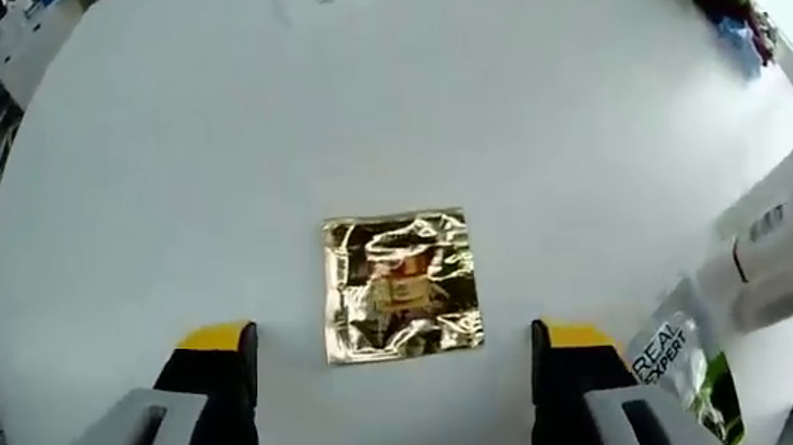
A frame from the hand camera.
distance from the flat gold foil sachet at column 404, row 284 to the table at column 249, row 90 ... 0.156 m
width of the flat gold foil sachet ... 0.063 m
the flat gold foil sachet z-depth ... 0.129 m
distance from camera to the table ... 0.190 m
